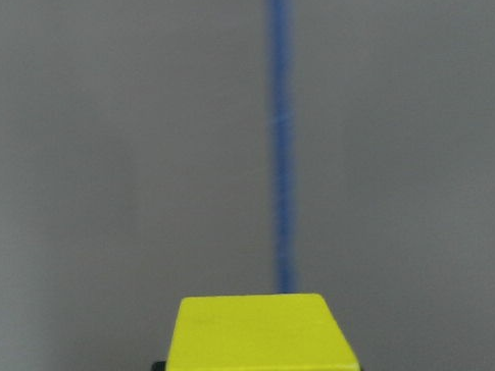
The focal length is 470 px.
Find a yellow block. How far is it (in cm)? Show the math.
Position in the image: (268, 332)
Endpoints: (174, 332), (341, 332)
Apparent size = 341 - 174 = 167 px
True size ≈ 4.9 cm
Distance from the camera = focal length * true size / apparent size = 470 * 4.9 / 167 = 13.8 cm
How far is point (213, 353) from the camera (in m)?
0.13
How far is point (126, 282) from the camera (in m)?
0.28
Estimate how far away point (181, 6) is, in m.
0.27
